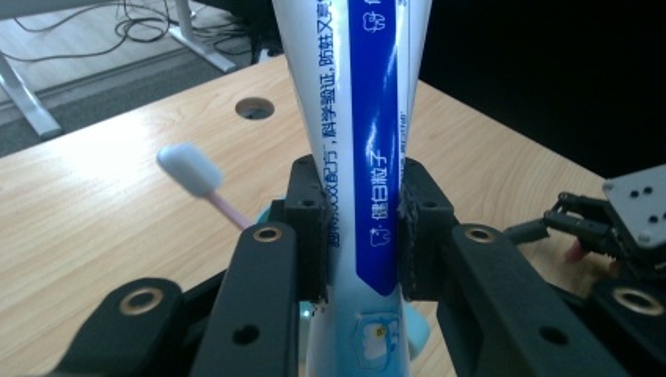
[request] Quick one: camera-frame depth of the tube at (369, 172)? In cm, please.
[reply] 8.5cm
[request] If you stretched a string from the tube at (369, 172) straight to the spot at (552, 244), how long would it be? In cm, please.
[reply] 34.8cm
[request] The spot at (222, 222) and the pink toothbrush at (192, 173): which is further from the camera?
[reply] The spot at (222, 222)
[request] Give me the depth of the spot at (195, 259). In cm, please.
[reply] 28.5cm
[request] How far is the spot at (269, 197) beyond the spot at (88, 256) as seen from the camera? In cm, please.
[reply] 6.7cm
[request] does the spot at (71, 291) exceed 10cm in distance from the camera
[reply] Yes
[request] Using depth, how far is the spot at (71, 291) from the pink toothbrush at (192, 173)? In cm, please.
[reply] 19.1cm
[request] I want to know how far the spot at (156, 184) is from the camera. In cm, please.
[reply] 33.1cm
